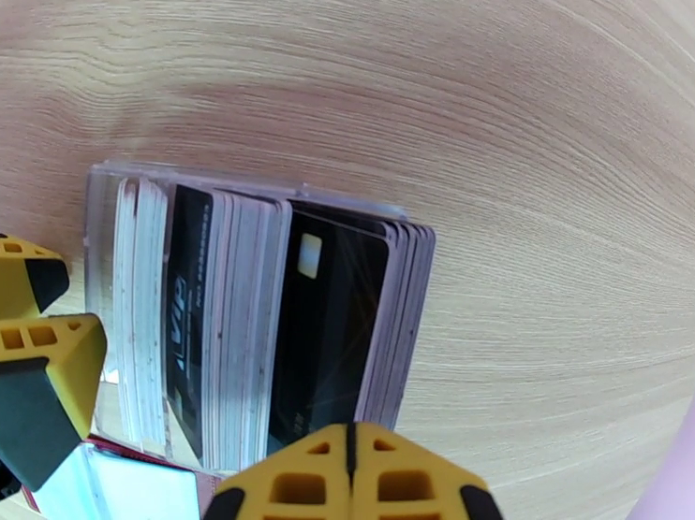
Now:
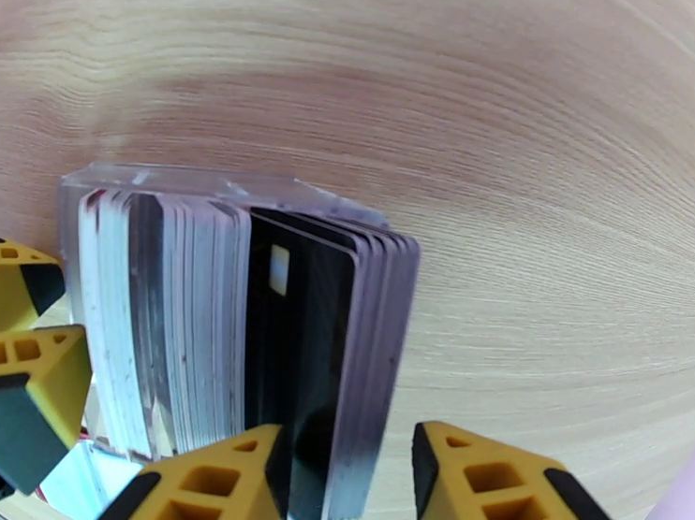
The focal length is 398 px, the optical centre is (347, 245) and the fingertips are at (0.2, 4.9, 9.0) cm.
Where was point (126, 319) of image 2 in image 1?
[156, 302]
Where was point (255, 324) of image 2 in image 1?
[287, 304]
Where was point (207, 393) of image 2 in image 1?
[238, 368]
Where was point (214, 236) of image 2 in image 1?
[258, 221]
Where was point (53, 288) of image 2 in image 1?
[56, 285]
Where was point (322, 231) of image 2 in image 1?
[353, 221]
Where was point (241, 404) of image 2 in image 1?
[269, 379]
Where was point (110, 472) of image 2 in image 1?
[109, 476]
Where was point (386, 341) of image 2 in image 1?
[408, 315]
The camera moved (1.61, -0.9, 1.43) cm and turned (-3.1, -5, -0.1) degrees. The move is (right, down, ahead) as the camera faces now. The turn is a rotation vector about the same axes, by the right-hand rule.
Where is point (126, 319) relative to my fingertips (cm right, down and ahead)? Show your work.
Same point in image 1: (156, 302)
Lens distortion: too large to triangulate
Depth by eye ≈ 9.4 cm
Right of the camera ≈ -6.0 cm
Down from the camera ≈ 2.0 cm
From the fingertips = (right, down, depth) - fingertips = (-6.0, 2.0, 9.4) - (0.2, 4.9, 9.0) = (-6.2, -2.9, 0.4) cm
Between the fingers? no
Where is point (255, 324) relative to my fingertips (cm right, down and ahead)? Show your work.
Same point in image 1: (287, 304)
Lens distortion: small
Corrected for the turn = (287, 304) rotated by (3.1, 5, 0.1) degrees = (322, 282)
Parallax in x = 322 - 255 = 67 px
Pixels from centre = 322 - 347 = -25 px
Depth = (focal length × move right - pixels from centre × move ahead) / parallax = (398 × 1.61 - (-25) × 1.43) / 67 = (640.78 - (-35.75)) / 67 = 676.53 / 67 = 10.1 cm
Right of the camera = (x - centre x) × depth / focal length = (255 - 347) × 10.1 / 398 = -2.3 cm
Down from the camera = (y - centre y) × depth / focal length = (324 - 245) × 10.1 / 398 = 2.0 cm
From the fingertips = (right, down, depth) - fingertips = (-2.3, 2.0, 10.1) - (0.2, 4.9, 9.0) = (-2.5, -2.9, 1.1) cm
Between the fingers? no
